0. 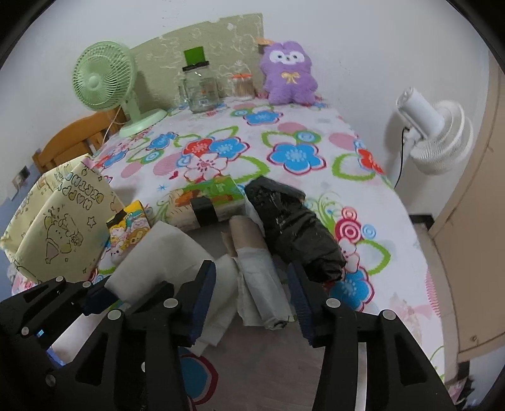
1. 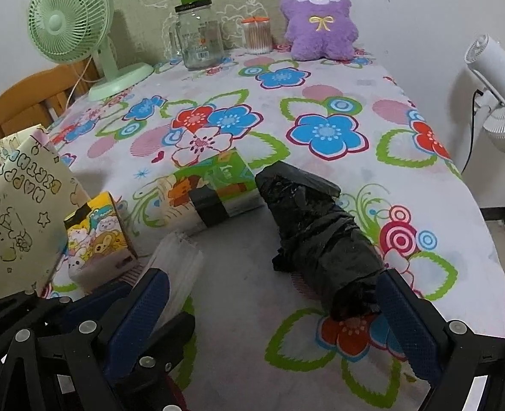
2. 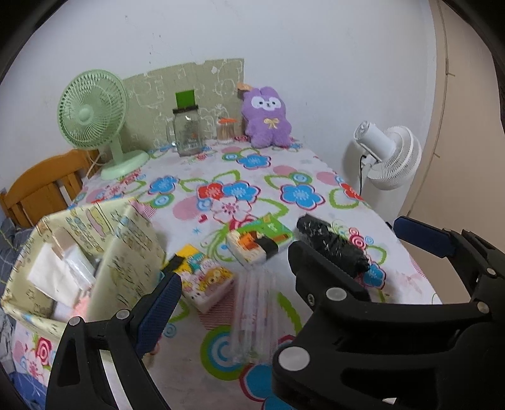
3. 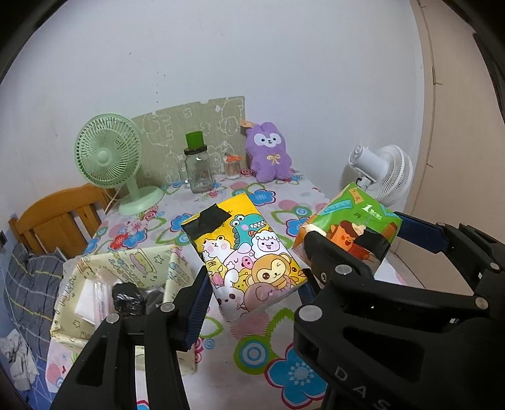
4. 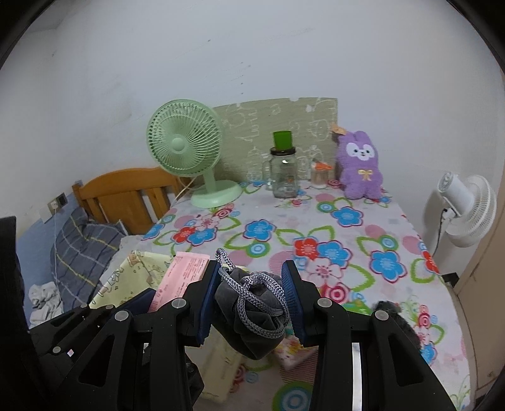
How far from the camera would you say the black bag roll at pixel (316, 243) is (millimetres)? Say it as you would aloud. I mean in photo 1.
One hundred thirty-four millimetres
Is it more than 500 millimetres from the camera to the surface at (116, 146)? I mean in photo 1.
No
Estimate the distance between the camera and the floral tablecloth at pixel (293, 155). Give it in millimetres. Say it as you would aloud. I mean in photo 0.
Two hundred fifty-nine millimetres
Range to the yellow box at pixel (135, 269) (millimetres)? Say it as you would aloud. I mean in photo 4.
Two hundred sixty-five millimetres
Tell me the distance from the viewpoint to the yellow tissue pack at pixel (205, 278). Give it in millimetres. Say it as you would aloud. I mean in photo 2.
One hundred ninety-one millimetres
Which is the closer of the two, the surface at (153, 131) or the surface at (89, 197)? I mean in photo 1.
The surface at (89, 197)
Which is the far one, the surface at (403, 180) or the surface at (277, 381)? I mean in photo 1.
The surface at (403, 180)
